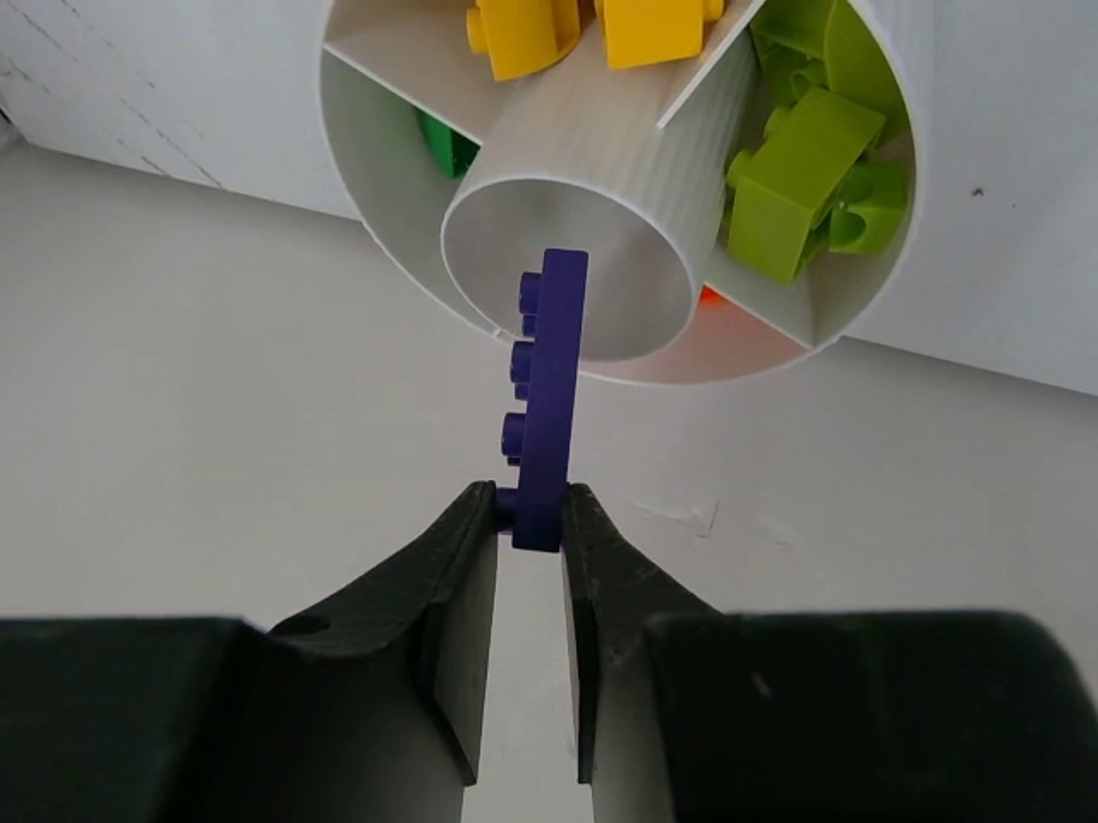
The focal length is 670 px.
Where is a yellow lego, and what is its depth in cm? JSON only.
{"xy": [524, 35], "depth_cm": 14.0}
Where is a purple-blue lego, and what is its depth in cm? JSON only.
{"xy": [551, 295], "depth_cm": 14.5}
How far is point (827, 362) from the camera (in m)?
0.319
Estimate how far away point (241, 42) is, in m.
0.275
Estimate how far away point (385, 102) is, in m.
0.193
